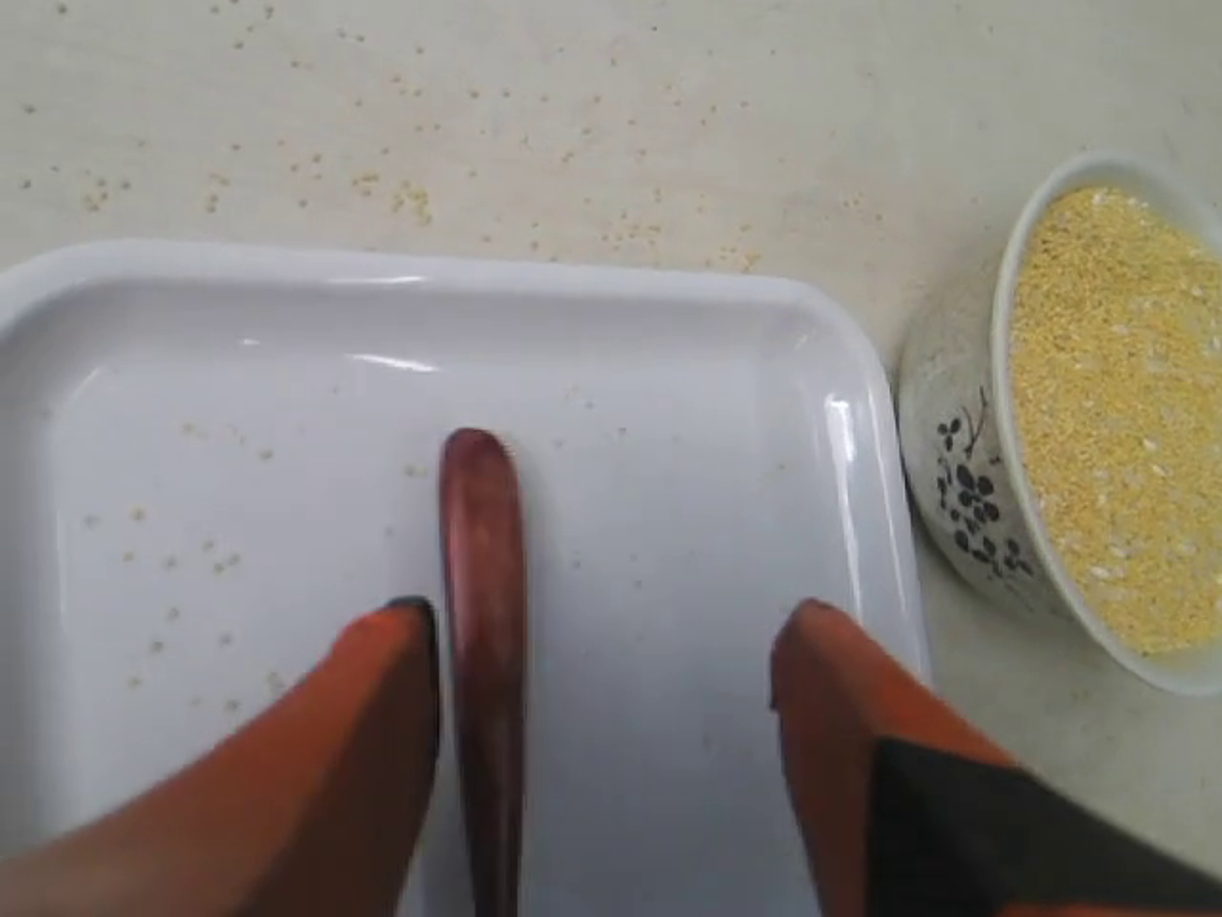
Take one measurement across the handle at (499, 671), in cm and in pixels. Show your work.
Real size ≈ 1.3 cm
Edges: (451, 675), (525, 670)
Size in pixels = sqrt((525 - 451)^2 + (675 - 670)^2) = 74 px
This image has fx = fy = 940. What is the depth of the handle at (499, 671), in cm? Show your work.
Depth = focal length * real size / size in pixels = 940 * 1.3 / 74 = 16.5 cm
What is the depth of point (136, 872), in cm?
6.2
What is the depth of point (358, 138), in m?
0.179
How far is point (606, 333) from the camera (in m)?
0.198
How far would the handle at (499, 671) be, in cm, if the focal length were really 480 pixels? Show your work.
Depth = focal length * real size / size in pixels = 480 * 1.3 / 74 = 8.4 cm
